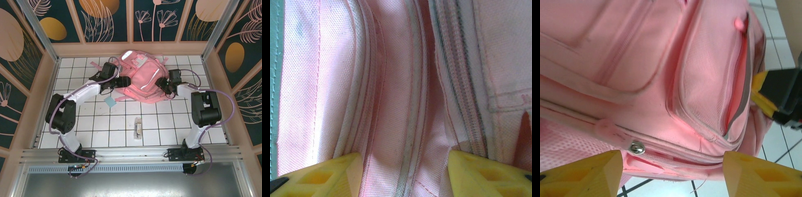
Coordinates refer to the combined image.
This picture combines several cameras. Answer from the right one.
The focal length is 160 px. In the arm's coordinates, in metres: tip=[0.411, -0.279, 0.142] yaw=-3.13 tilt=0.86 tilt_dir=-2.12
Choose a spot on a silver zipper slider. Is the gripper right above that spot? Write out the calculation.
Silver zipper slider: pixel (637, 147)
Going straight down, the gripper lands at: (643, 152)
Gap right in the image ≈ -0.006 m
Gap up in the image ≈ 0.004 m
Image right, in the arm's axes = (cos(yaw), sin(yaw)) = (cos(-3.13), sin(-3.13)) = (-1.000, -0.012)
Image up, in the arm's axes = (-sin(yaw), cos(yaw)) = (0.012, -1.000)
Move = gap right × image right + gap up × image up = -0.006 × (-1.000, -0.012) + 0.004 × (0.012, -1.000) = (0.006, -0.004) m
Target = tip + move = (0.411, -0.279) + (0.006, -0.004) = (0.417, -0.283) m
Length of the move = √(0.006² + (-0.004)²) = 0.007 m
Lined up (within 0.02 m)? 0.007 < 0.02, so yes
